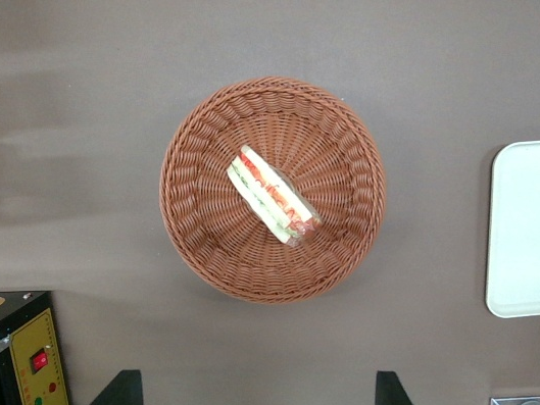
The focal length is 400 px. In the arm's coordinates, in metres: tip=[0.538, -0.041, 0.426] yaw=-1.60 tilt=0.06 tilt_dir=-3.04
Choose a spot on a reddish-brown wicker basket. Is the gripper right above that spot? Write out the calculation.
Reddish-brown wicker basket: at (309, 133)
Spot straight below the gripper: (277, 238)
Gap right in the picture ≈ 0.043 m
Gap up in the picture ≈ 0.121 m
Picture right, in the arm's axes = (cos(yaw), sin(yaw)) = (cos(-1.60), sin(-1.60)) = (-0.029, -1.000)
Picture up, in the arm's axes = (-sin(yaw), cos(yaw)) = (1.000, -0.029)
Move = gap right · picture right + gap up · picture up = 0.043 · (-0.029, -1.000) + 0.121 · (1.000, -0.029) = (0.120, -0.047) m
Goal = tip + move = (0.538, -0.041) + (0.120, -0.047) = (0.658, -0.088) m
Distance to move = √(0.120² + (-0.047)²) = 0.129 m
Lined up (within 0.02 m)? 0.129 ≥ 0.02, so no
